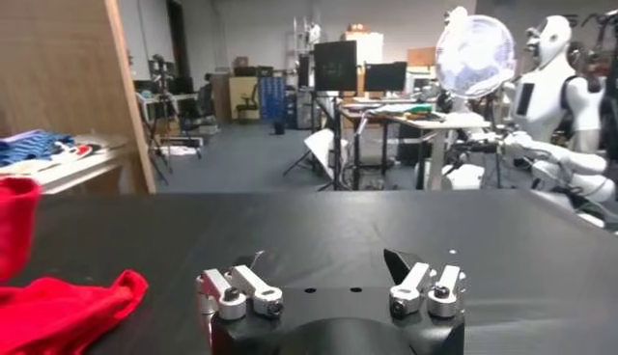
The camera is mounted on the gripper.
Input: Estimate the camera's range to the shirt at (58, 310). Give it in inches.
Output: About 11.4 inches
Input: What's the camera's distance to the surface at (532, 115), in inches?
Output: About 61.9 inches
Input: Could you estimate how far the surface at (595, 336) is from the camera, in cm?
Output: About 28.4 centimetres
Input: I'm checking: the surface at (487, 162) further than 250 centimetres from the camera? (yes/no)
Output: Yes
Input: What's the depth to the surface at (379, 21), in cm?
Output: About 718.2 centimetres
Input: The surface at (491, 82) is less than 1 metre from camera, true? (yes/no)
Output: No
